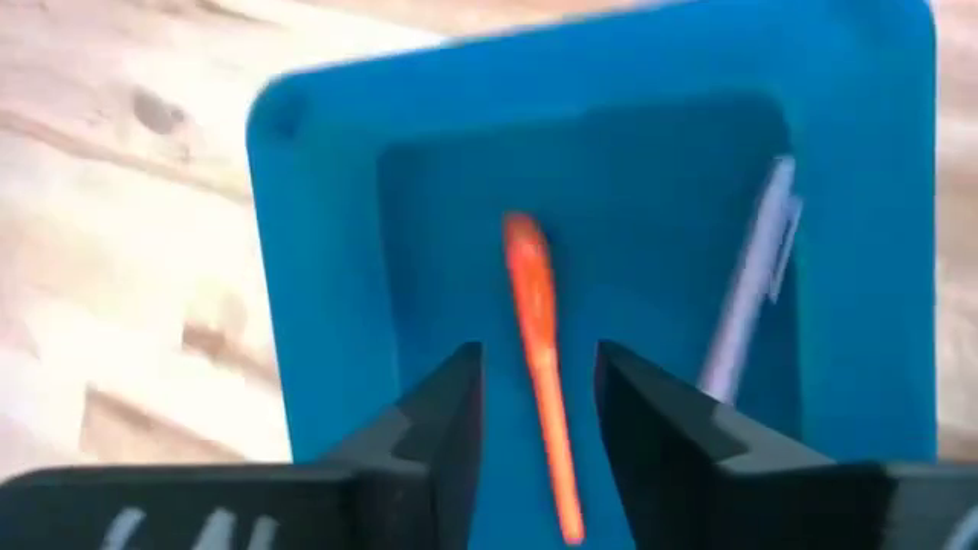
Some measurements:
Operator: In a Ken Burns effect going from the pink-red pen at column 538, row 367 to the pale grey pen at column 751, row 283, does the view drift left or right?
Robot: right
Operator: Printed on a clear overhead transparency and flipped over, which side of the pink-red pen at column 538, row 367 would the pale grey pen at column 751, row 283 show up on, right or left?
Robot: left
